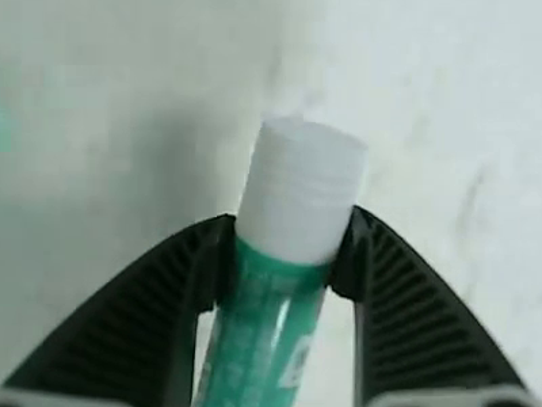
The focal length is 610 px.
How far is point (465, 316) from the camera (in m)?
0.100
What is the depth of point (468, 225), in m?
0.163
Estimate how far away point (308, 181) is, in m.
0.120
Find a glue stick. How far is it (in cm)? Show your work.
Position in the image: (304, 171)
Opposite edges: (233, 283), (319, 308)
Apparent size = √((319 - 233)² + (308 - 283)²) = 90 px
Real size ≈ 1.9 cm
Depth = focal length × real size / apparent size = 610 × 1.9 / 90 = 12.9 cm
